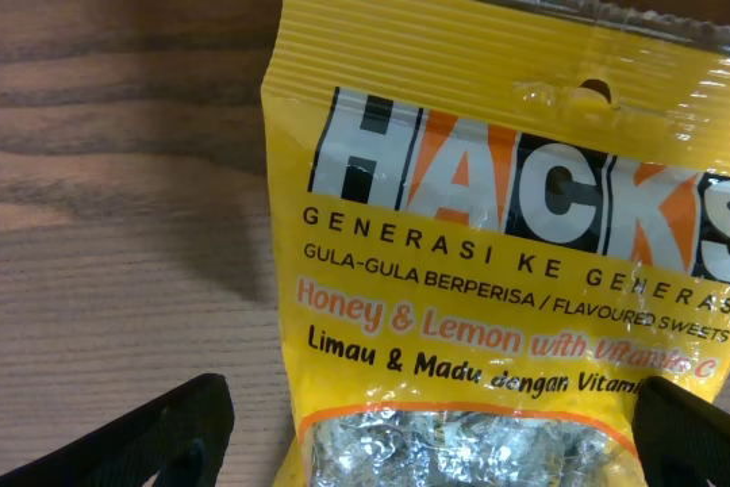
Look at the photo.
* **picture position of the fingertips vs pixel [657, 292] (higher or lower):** lower
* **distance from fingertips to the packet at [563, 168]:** 0.06 m
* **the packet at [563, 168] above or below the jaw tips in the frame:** above
